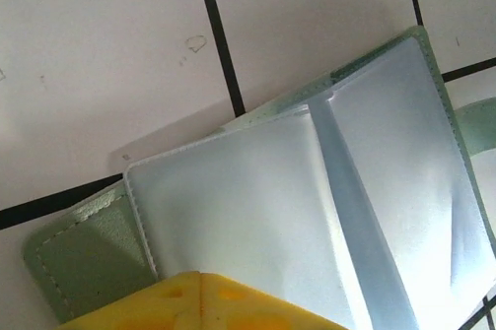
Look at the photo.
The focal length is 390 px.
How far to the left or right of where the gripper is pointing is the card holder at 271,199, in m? right 0.020 meters
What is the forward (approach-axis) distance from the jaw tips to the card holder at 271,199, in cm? 2.0 centimeters
